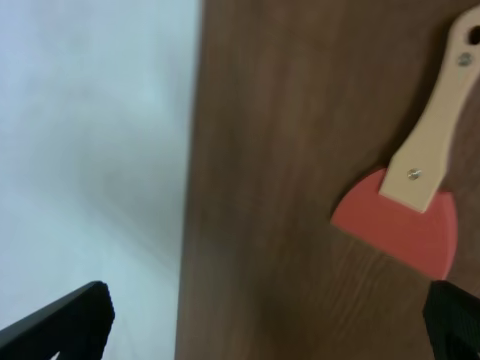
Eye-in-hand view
can u tell if the orange paddle is left or right of gripper
Options: right | left
=> right
Lateral offset direction of the wooden handle relative to the TCP: left or right?
Options: left | right
=> right
In the direction the fingers point, how far is the orange paddle ahead of the jaws?
Options: 12 inches | 1 inch | 6 inches | 3 inches
=> 6 inches
